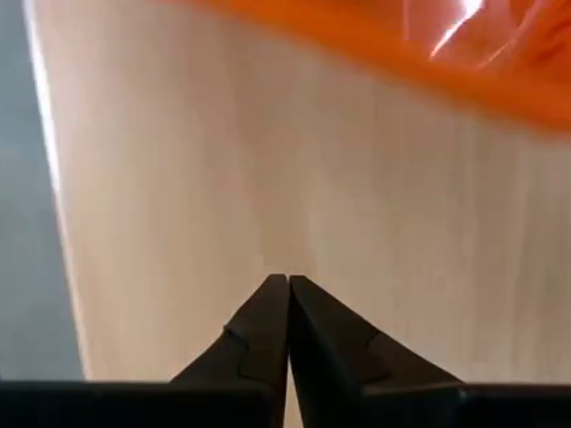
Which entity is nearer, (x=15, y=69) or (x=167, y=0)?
(x=167, y=0)

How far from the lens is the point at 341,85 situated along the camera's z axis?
184 mm

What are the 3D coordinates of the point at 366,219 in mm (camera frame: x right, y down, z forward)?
(35, 2, 193)

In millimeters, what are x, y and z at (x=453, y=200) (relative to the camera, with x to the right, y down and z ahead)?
(70, -6, 187)

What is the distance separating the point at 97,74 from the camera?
0.22 m

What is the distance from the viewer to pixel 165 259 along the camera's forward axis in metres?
0.23

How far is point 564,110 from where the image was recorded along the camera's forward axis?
0.17 meters

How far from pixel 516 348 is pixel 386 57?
0.13 meters

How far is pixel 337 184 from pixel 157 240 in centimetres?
10.0

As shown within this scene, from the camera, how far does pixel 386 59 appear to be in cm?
17.8

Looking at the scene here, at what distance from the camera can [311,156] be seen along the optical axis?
0.19 meters

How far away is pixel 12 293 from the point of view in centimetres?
136.4

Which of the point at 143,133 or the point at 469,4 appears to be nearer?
the point at 469,4

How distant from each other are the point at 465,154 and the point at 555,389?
16.1 centimetres

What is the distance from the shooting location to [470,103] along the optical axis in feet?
0.59

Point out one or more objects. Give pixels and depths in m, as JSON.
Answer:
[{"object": "orange basket", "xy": [468, 46], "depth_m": 0.176}]

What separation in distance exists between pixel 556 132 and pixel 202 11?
15.5 centimetres

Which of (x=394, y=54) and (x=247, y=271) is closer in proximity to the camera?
(x=394, y=54)
